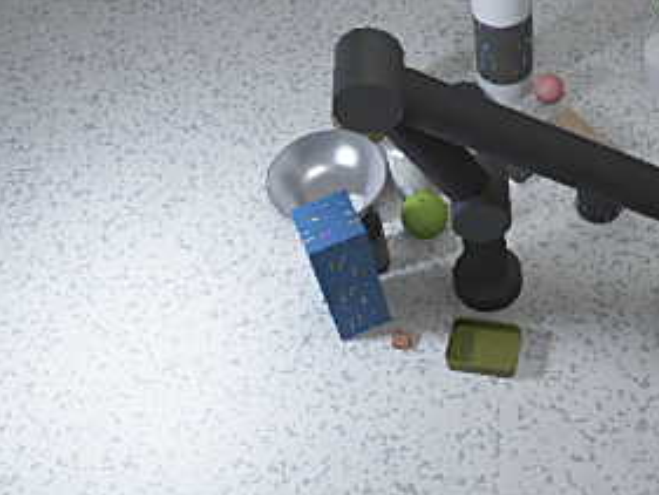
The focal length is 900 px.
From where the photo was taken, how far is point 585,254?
1191 millimetres

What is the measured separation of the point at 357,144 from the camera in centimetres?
133.7

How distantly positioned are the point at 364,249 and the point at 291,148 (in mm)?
337

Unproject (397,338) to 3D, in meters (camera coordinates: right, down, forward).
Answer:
(0.088, 0.119, 1.163)

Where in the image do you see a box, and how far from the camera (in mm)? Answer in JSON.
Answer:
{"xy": [341, 263], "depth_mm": 1062}

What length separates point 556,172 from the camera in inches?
35.27

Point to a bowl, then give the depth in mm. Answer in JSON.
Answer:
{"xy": [324, 170], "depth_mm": 1360}

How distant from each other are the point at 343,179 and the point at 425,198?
16.7 cm

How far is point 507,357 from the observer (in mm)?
1123

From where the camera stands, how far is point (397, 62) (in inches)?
34.94

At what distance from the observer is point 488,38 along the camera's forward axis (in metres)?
1.28

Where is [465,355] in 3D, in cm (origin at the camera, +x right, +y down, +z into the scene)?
(17.4, 13.9, 113.7)

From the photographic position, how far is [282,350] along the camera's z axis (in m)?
1.20

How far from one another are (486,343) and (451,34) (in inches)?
23.31

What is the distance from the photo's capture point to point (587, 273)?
1174 millimetres

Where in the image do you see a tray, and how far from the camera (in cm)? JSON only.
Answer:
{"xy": [484, 348], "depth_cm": 113.8}
